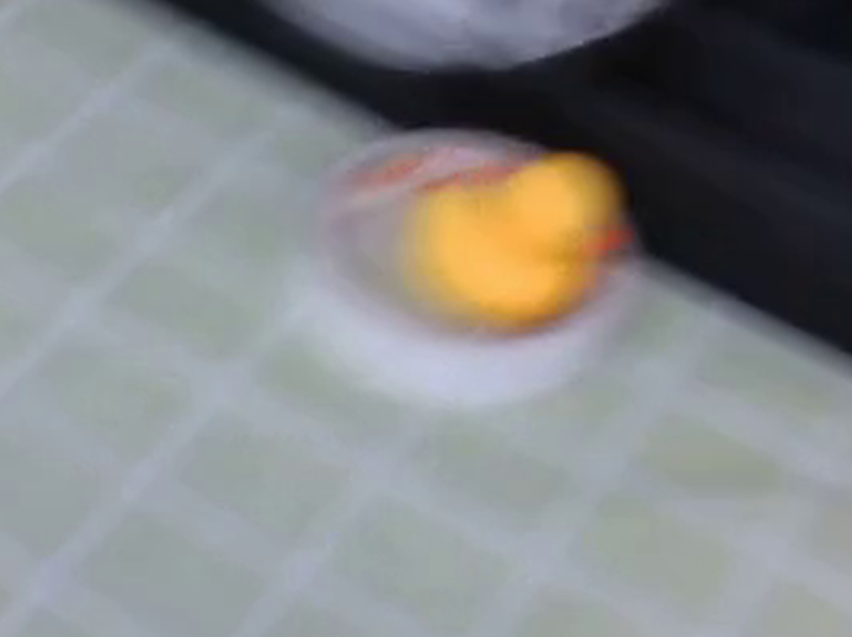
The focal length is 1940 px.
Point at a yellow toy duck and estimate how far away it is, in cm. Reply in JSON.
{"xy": [514, 248], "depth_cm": 54.2}
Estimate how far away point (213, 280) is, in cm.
54.7
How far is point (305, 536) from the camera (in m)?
0.49
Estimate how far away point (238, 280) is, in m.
0.55
